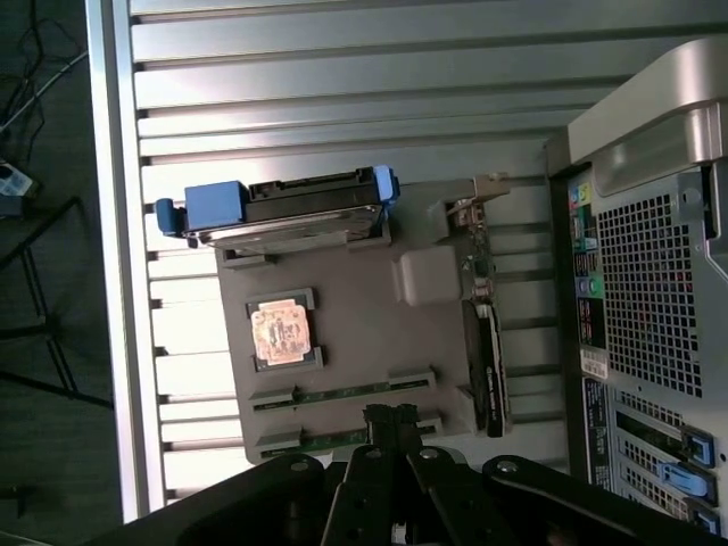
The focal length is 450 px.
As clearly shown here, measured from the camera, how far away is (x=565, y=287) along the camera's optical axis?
1.173 feet

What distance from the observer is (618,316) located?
303 mm

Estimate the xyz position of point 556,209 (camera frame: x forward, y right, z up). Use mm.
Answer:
(357, 155, 55)

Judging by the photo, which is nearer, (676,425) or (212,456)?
(676,425)

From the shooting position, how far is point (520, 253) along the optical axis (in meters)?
0.38

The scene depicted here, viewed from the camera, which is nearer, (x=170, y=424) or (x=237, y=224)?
(x=237, y=224)

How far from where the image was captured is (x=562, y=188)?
1.168 feet

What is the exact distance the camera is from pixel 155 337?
0.37 m

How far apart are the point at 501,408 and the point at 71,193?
1.29 meters

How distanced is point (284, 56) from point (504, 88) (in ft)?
0.61

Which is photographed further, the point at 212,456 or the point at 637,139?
the point at 212,456

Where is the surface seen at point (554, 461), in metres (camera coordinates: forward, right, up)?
(0.371, 0.160, -0.152)

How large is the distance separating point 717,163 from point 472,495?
0.23 meters

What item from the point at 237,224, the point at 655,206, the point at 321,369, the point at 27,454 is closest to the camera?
the point at 237,224

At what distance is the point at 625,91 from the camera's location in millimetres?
251

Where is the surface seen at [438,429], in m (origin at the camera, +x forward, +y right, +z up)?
(0.343, 0.058, -0.116)

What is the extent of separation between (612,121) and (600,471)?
0.27 metres

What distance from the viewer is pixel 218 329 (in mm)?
371

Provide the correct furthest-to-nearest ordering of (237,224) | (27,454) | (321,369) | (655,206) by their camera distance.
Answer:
1. (27,454)
2. (321,369)
3. (655,206)
4. (237,224)

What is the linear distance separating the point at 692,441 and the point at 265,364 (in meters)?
0.28

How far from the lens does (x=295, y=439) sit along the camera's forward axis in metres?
0.34

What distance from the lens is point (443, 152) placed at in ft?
1.23

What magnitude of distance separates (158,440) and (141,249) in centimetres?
16.0
